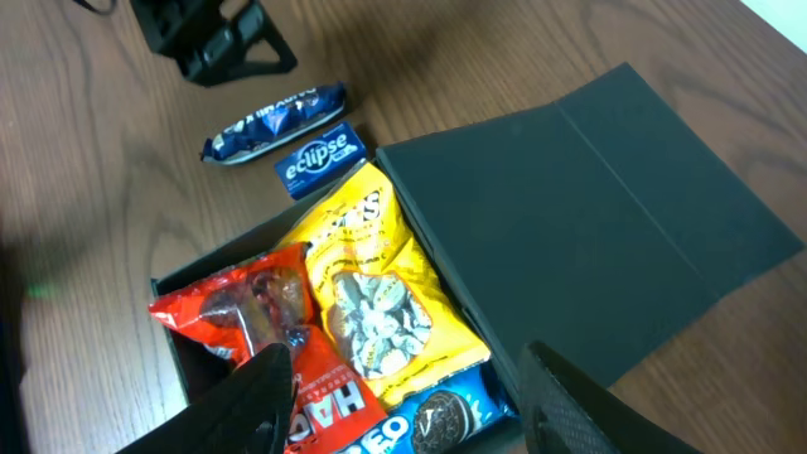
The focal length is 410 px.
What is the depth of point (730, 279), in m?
0.30
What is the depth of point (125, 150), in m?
0.42
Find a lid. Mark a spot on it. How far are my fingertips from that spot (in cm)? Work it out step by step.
Where the fingertips would meet: pixel (398, 375), depth ≈ 9.5 cm
Lid: pixel (593, 227), depth ≈ 30.1 cm
Forward = object depth − fingertip depth = 30.1 − 9.5 = 20.6 cm
Right of the fingertips ≈ 14.3 cm
Down from the fingertips ≈ -3.3 cm
Total distance = √(forward² + right² + down²) = √(20.6² + 14.3² + (-3.3)²) = 25.3 cm
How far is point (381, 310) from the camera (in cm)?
27.4
